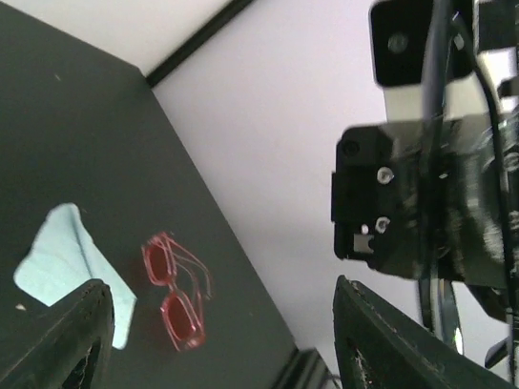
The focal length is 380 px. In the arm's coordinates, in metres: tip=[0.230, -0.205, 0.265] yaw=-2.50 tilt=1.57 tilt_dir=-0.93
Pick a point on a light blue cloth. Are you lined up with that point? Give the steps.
Light blue cloth: pixel (65, 258)
Where the gripper would land if lowered vertically: below the picture
Offset right in the picture ≈ 0.030 m
Offset up in the picture ≈ 0.241 m
Picture right, in the arm's axes = (cos(yaw), sin(yaw)) = (cos(-2.50), sin(-2.50)) = (-0.801, -0.598)
Picture up, in the arm's axes = (-sin(yaw), cos(yaw)) = (0.598, -0.801)
Move = offset right × picture right + offset up × picture up = 0.030 × (-0.801, -0.598) + 0.241 × (0.598, -0.801) = (0.120, -0.211) m
Goal = tip + move = (0.230, -0.205) + (0.120, -0.211) = (0.350, -0.416) m
Distance to move = √(0.120² + (-0.211)²) = 0.243 m
Lined up (within 0.02 m)? 0.243 ≥ 0.02, so no
